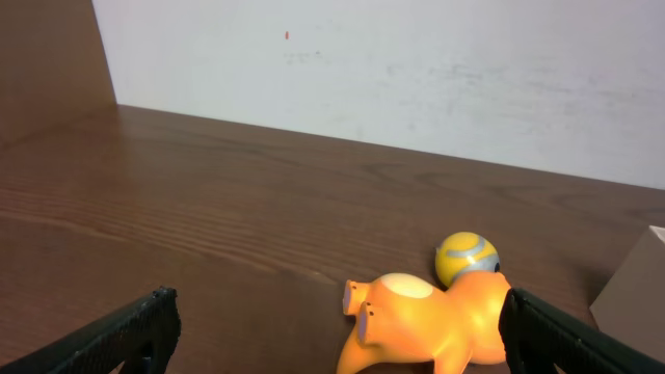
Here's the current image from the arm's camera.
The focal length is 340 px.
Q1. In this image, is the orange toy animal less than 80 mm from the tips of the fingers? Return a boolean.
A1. False

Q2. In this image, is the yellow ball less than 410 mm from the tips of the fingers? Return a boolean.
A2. True

